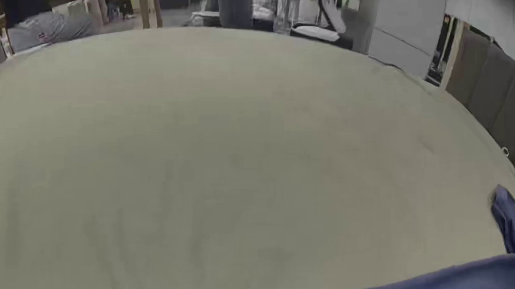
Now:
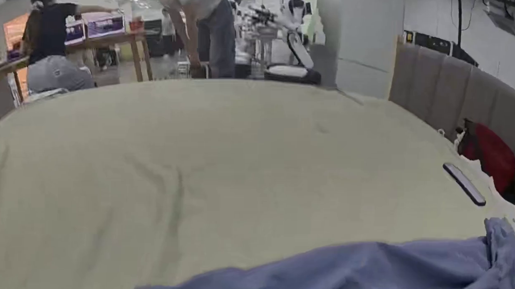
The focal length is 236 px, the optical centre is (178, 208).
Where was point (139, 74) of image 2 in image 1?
[146, 26]
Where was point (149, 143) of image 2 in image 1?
[133, 152]
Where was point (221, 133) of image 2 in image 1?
[285, 132]
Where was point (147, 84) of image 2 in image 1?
[152, 32]
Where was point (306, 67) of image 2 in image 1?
[338, 32]
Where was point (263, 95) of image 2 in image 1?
[321, 61]
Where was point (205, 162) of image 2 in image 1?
[267, 237]
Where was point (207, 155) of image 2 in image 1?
[269, 206]
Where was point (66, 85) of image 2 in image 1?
[56, 37]
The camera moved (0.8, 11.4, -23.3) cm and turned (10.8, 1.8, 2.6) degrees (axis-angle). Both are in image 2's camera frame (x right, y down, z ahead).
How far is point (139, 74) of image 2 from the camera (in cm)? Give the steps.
In image 1: (146, 26)
Lens distortion: too large to triangulate
Depth by eye ~ 161.2 cm
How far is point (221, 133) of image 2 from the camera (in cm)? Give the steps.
In image 1: (285, 132)
Lens distortion: too large to triangulate
Depth by eye ~ 45.5 cm
